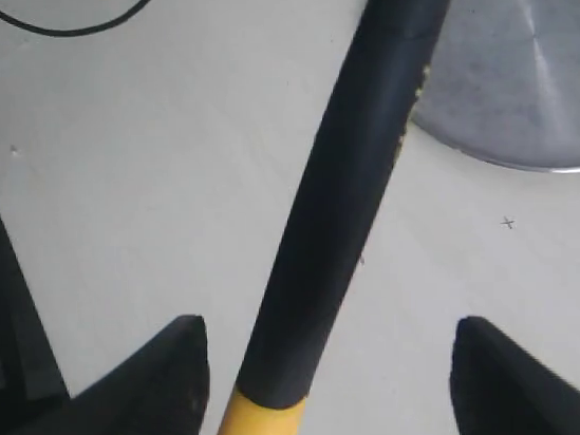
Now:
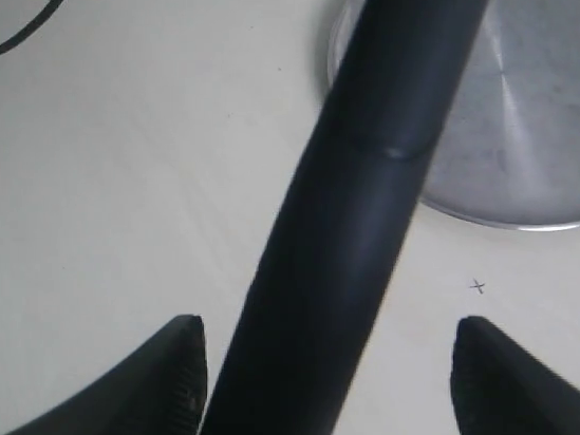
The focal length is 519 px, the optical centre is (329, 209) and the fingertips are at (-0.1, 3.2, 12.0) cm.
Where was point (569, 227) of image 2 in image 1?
out of view
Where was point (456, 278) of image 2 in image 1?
[488, 216]
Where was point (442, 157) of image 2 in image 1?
[477, 112]
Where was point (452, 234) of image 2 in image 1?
[487, 179]
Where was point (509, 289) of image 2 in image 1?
[536, 225]
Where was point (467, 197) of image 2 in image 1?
[502, 147]
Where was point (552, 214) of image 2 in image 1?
[578, 159]
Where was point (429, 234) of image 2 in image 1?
[467, 179]
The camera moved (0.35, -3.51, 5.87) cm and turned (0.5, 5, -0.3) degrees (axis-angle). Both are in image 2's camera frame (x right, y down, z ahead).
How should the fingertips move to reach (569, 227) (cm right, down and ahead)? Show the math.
In image 1: out of view, so can't triangulate
Estimated depth ~ 32.7 cm
Right of the camera = (x - centre x) * depth / focal length = (569 - 329) * 32.7 / 519 = 15.1 cm
Down from the camera = (y - centre y) * depth / focal length = (227 - 209) * 32.7 / 519 = 1.1 cm
Offset = (right, down, depth) - fingertips = (15.1, 1.1, 32.7) - (-0.1, 3.2, 12.0) = (15.2, -2.1, 20.7) cm
Between the fingers? no
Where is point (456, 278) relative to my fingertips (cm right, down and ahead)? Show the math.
In image 1: (488, 216)
Lens distortion: small
With the camera's turn undone = (488, 216) rotated by (-0.5, -5, 0.3) degrees = (440, 221)
Parallax in y = 221 - 278 = -57 px
Pixels from centre = 221 - 209 = 12 px
Depth = (focal length * move down - pixels from centre * move ahead) / parallax = (519 * (-3.51) - 12 * 5.87) / (-57) = (-1821.69 - 70.44) / (-57) = -1892.13 / (-57) = 33.2 cm
Right of the camera = (x - centre x) * depth / focal length = (456 - 329) * 33.2 / 519 = 8.1 cm
Down from the camera = (y - centre y) * depth / focal length = (278 - 209) * 33.2 / 519 = 4.4 cm
Offset = (right, down, depth) - fingertips = (8.1, 4.4, 33.2) - (-0.1, 3.2, 12.0) = (8.2, 1.2, 21.2) cm
Between the fingers? no
